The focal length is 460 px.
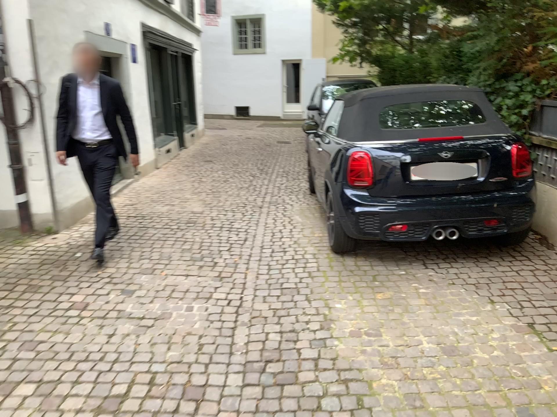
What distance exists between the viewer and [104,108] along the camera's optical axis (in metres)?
3.91

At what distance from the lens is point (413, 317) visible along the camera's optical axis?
285 centimetres

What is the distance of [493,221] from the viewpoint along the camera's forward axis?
3.72 metres

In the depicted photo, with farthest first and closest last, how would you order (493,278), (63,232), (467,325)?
(63,232) → (493,278) → (467,325)

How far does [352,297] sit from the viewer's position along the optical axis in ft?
10.3

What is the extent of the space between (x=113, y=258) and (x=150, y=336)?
133cm

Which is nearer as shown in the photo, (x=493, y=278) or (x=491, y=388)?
(x=491, y=388)

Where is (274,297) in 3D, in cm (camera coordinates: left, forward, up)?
(0, 320, -61)

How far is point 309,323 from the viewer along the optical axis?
9.30 ft

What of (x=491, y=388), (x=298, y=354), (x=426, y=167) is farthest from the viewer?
(x=426, y=167)

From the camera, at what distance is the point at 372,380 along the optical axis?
7.52 ft

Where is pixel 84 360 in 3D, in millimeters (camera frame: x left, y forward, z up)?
(1024, 2506, -824)

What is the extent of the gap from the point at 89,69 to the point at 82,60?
0.26 feet

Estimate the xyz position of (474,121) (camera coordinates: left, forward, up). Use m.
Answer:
(-1.60, 3.69, 0.70)

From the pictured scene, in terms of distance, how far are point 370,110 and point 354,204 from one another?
798 mm

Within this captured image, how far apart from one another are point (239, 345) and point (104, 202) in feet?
7.01

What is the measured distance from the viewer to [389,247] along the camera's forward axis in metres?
3.90

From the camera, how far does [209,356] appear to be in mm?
2547

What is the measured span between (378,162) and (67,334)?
246cm

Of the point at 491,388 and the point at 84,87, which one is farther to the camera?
the point at 84,87

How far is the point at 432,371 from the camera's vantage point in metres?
2.34

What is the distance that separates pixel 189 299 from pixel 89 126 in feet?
5.88

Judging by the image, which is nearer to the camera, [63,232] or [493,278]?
[493,278]
